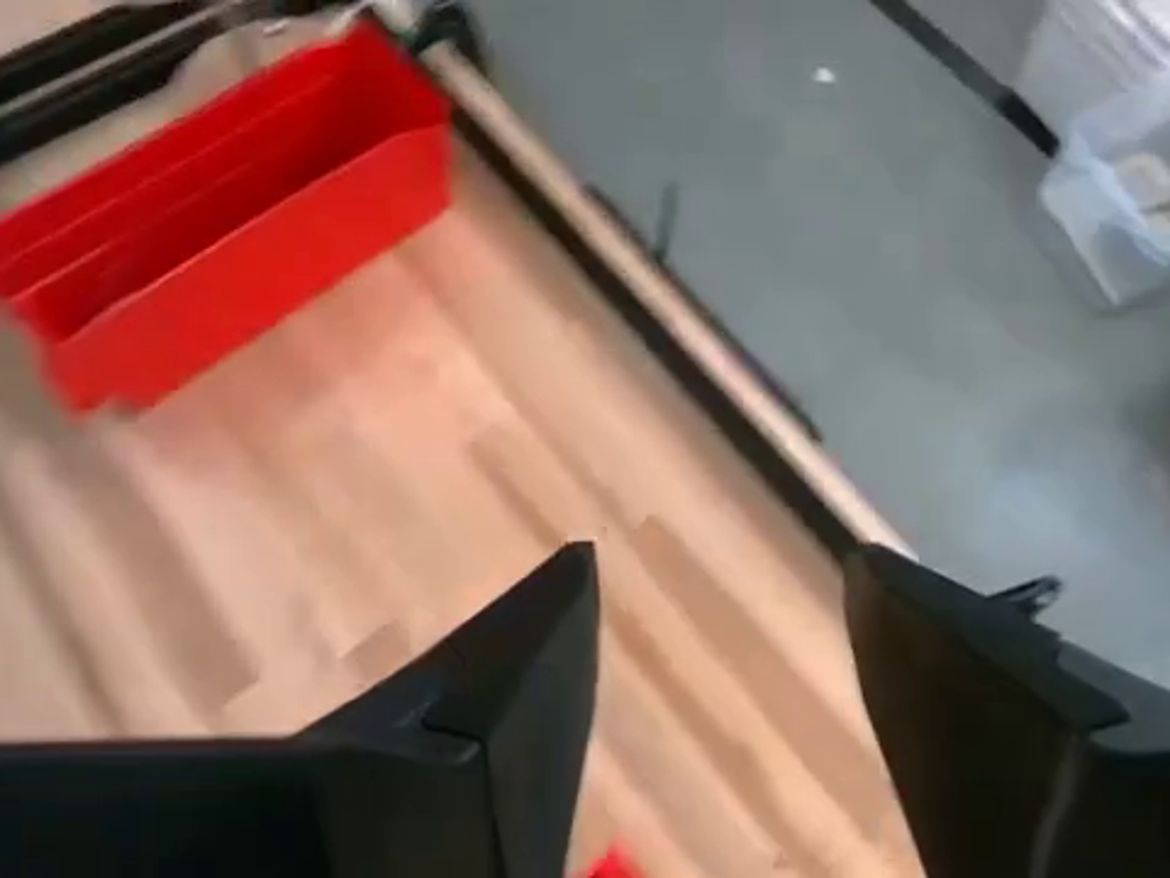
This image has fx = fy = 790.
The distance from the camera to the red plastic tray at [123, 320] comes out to four hundred fifty-five millimetres.
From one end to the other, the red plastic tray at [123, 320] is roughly two hundred ninety millimetres.
